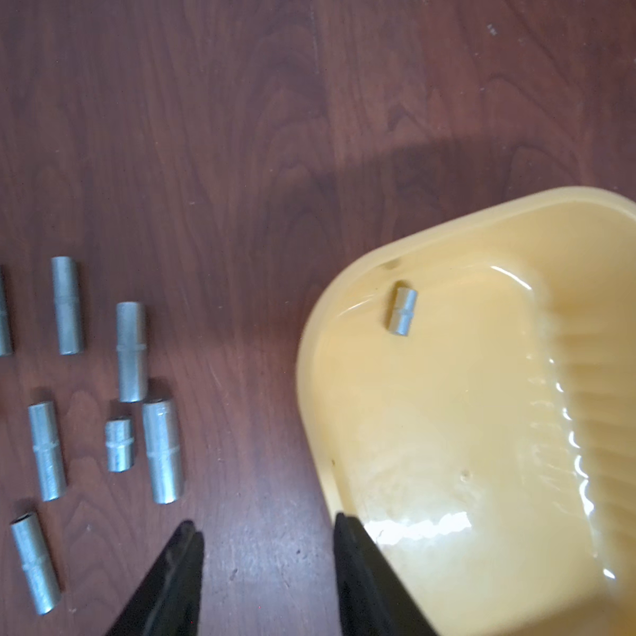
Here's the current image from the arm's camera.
Suppose the robot picks up the slim socket near (x=41, y=412), then the long socket near (x=158, y=412). Which way does its hand move between the picks, left or right?
Answer: right
Tap the slim socket near (x=41, y=412) on its right side, camera view. Does the slim socket near (x=41, y=412) end up closer or farther, relative to the long socket near (x=158, y=412)?
Answer: farther
